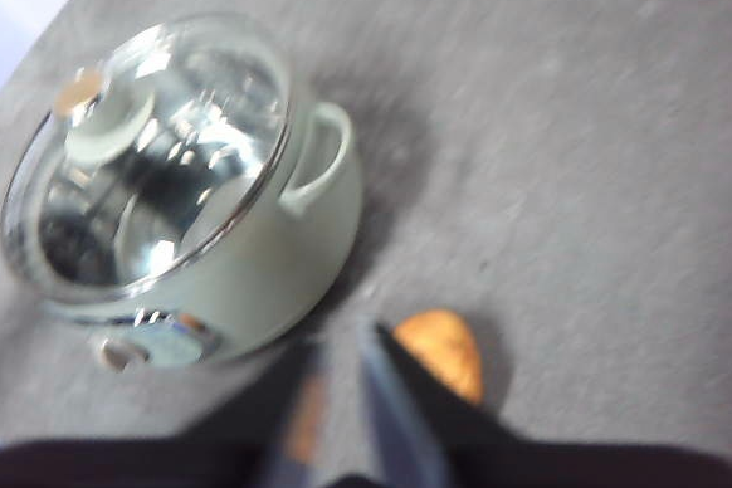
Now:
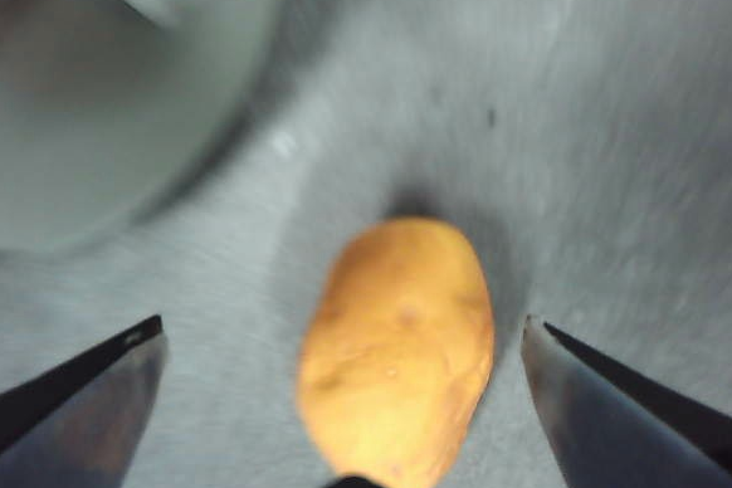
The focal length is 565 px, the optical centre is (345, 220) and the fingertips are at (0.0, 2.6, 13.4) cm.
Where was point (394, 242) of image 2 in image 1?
[415, 317]
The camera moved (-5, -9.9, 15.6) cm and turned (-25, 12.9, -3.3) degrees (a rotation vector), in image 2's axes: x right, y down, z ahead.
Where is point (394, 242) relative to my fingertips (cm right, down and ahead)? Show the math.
Match in image 1: (415, 317)
Lens distortion: small
Without the rotation = (415, 317) rotated by (25, -12.9, 3.3) degrees = (287, 65)
Shift in y = 65 - 242 = -177 px
Pixels from centre = 65 - 220 = -155 px
Depth = (focal length * move down - pixels from centre * move ahead) / shift = (565 * (-9.9) - (-155) * 15.6) / (-177) = (-5593.5 - (-2418)) / (-177) = -3175.5 / (-177) = 17.9 cm
Right of the camera = (x - centre x) * depth / focal length = (394 - 345) * 17.9 / 565 = 1.6 cm
Down from the camera = (y - centre y) * depth / focal length = (242 - 220) * 17.9 / 565 = 0.7 cm
Offset = (right, down, depth) - fingertips = (1.6, 0.7, 17.9) - (0.0, 2.6, 13.4) = (1.6, -1.9, 4.5) cm
Would the fingertips close on that exact spot? no
